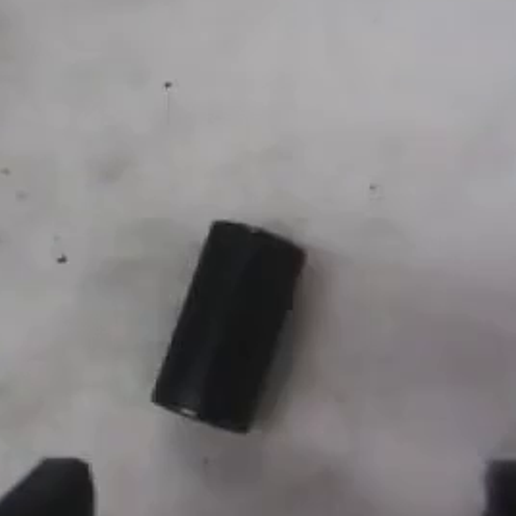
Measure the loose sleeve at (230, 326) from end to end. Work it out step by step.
Physical size ≈ 3.5 cm
Edges: (200, 420), (263, 230)
Size in the image = √((263 − 200)² + (420 − 230)²) = 200 px
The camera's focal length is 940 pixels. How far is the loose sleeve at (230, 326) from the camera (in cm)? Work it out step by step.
Distance from the camera = focal length × physical size / size in the image = 940 × 3.5 / 200 = 16.4 cm
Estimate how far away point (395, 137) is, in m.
0.185
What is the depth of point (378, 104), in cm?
18.6
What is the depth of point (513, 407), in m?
0.176
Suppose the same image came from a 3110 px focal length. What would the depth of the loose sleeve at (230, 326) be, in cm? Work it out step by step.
Distance from the camera = focal length × physical size / size in the image = 3110 × 3.5 / 200 = 54.4 cm
